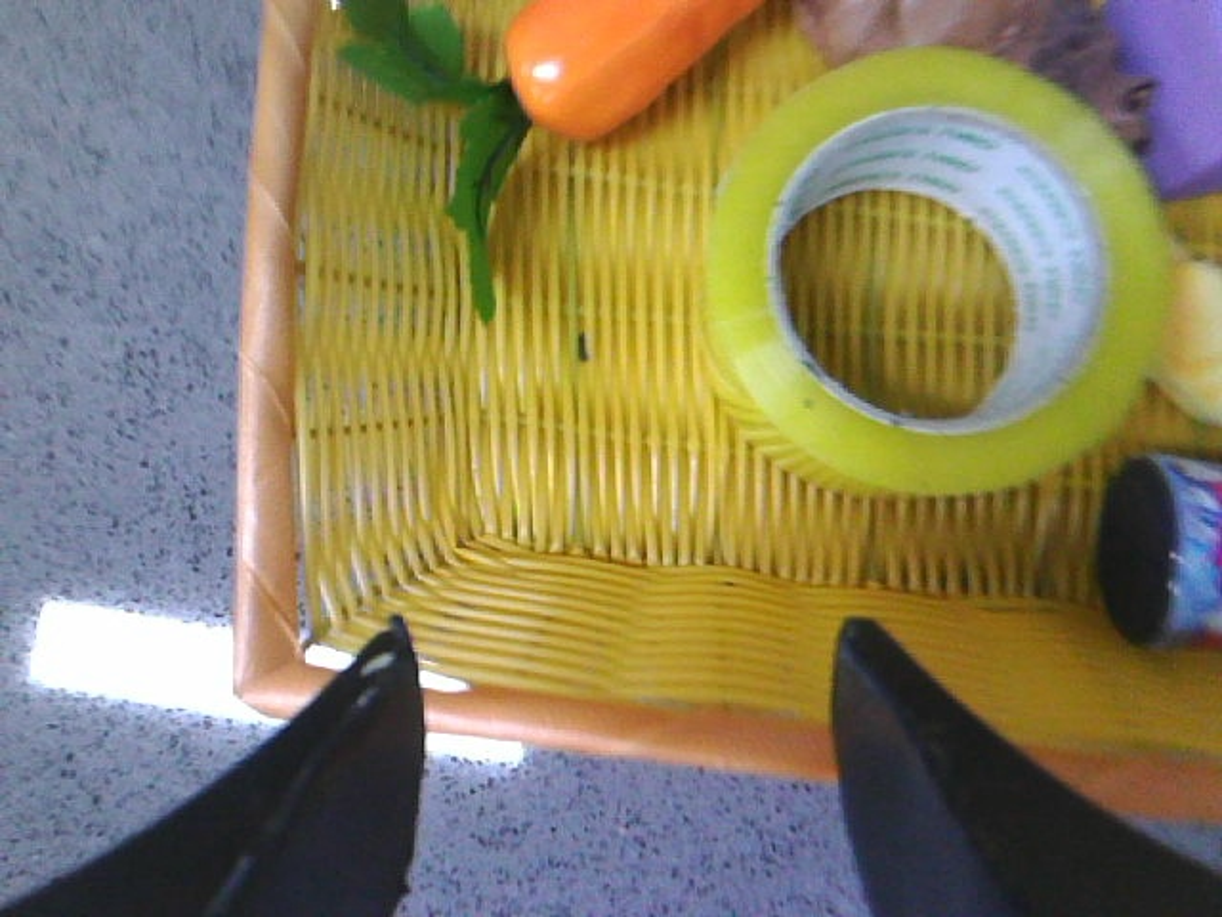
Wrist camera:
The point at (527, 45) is 0.04m above the table.
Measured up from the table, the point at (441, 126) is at 0.02m.
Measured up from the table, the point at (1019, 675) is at 0.05m.
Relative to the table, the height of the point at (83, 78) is 0.00m.
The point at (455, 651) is 0.06m above the table.
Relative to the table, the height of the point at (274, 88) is 0.06m.
